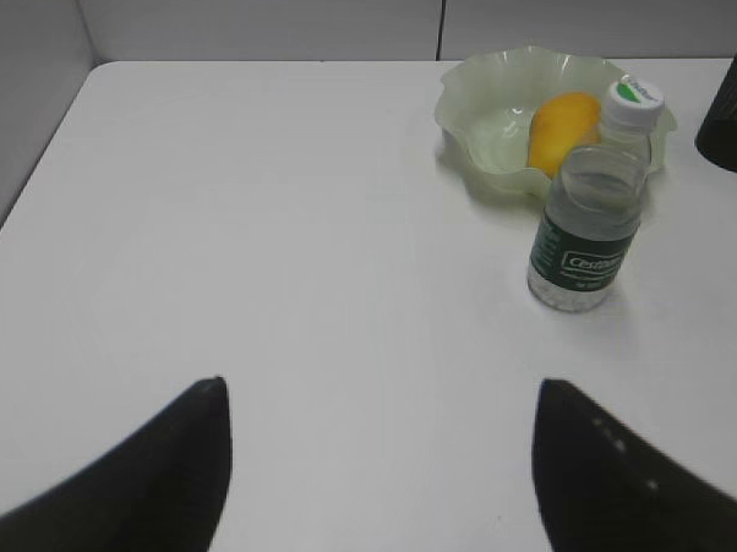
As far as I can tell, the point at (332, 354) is 16.5 inches from the camera.
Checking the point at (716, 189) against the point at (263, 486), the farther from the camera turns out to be the point at (716, 189).
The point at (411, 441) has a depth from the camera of 14.8 inches.
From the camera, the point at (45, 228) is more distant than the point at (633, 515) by 16.5 inches.
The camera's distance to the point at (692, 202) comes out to 21.1 inches.
